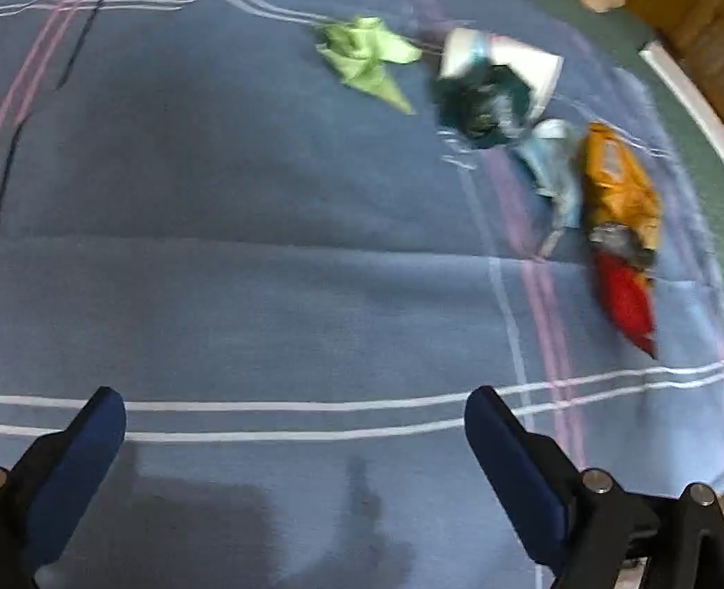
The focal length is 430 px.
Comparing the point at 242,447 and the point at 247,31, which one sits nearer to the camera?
the point at 242,447

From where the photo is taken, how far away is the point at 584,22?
672 mm

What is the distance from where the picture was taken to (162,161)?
20.4cm

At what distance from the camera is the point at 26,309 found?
0.150 meters

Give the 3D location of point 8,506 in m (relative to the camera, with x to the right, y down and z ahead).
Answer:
(-0.061, 0.040, 0.050)

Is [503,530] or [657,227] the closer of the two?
[503,530]

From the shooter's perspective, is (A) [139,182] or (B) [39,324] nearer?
(B) [39,324]

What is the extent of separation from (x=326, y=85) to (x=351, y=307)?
163 millimetres

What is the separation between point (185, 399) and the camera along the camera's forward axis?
0.168 metres

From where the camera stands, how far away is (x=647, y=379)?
0.295 metres

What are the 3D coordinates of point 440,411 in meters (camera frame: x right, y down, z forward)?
(0.042, 0.060, 0.214)

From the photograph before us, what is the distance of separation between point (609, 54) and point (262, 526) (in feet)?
2.923

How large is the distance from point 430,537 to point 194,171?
22.6 cm

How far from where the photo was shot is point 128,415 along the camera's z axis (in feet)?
0.510

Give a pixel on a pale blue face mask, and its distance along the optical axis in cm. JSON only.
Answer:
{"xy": [552, 166], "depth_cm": 30.0}

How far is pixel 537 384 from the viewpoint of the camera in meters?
0.245

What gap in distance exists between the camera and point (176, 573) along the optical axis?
0.140m

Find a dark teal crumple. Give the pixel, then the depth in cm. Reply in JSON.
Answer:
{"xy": [482, 105], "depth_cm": 27.2}

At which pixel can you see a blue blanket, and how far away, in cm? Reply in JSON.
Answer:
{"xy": [206, 241], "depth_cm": 19.8}

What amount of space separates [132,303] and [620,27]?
127.0 cm
